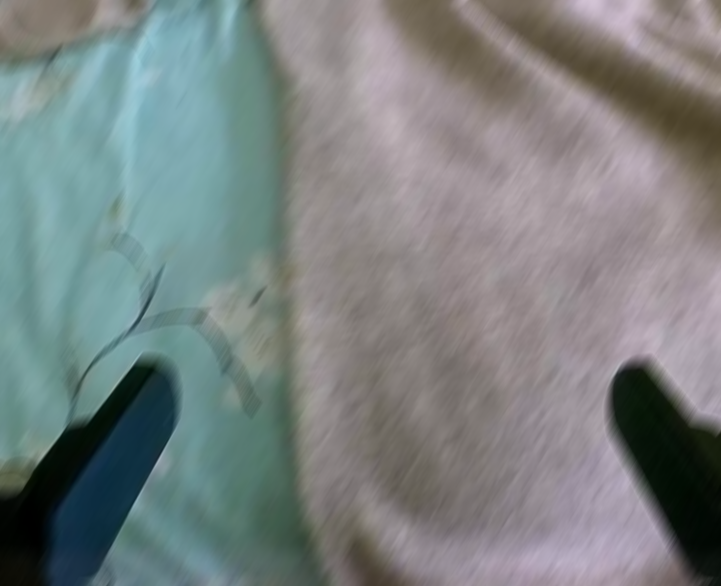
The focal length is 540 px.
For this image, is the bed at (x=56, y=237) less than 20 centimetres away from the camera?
No
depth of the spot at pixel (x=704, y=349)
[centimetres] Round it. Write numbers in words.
Nineteen centimetres
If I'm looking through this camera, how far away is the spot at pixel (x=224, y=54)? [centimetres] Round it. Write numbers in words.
Thirty centimetres
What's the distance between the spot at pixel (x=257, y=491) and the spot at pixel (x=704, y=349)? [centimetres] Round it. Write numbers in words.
Nineteen centimetres
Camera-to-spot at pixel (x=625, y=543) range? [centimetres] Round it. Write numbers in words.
Seventeen centimetres
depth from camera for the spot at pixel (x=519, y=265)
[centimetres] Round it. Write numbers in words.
Twenty-two centimetres
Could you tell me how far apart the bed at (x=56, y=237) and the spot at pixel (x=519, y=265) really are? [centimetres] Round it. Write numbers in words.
Twenty-four centimetres
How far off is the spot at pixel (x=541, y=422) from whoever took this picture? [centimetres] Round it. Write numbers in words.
Twenty centimetres
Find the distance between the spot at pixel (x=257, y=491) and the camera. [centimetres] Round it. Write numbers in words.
Twenty-one centimetres
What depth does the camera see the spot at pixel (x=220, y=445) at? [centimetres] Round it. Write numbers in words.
Twenty-one centimetres
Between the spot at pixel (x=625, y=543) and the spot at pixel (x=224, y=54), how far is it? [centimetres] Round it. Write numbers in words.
Thirty-three centimetres
